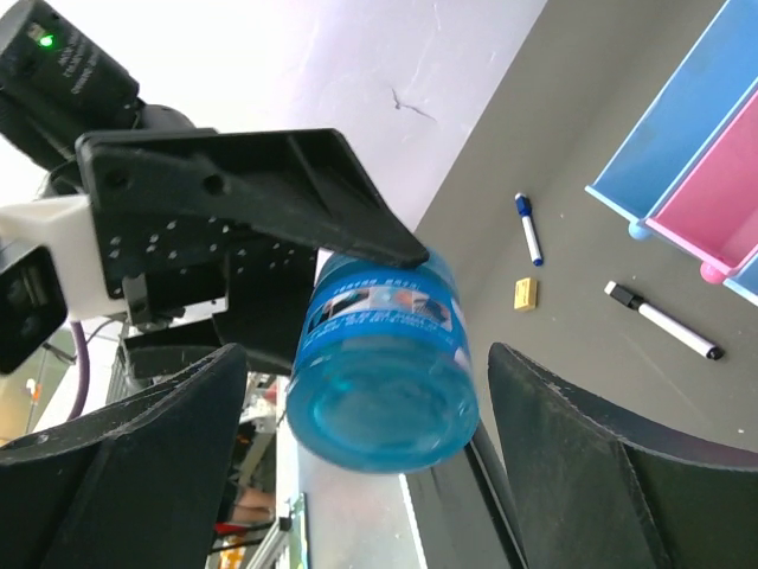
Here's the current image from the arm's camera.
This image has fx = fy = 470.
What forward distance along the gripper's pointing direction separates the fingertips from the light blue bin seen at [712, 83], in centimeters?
26.5 cm or so.
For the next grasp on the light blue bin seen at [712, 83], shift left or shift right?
My answer: right.
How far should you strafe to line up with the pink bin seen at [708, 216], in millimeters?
Approximately 239 mm right.
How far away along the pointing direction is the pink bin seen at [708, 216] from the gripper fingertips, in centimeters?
Roughly 16.8 cm.
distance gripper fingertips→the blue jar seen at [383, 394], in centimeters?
It's 1.4 cm.
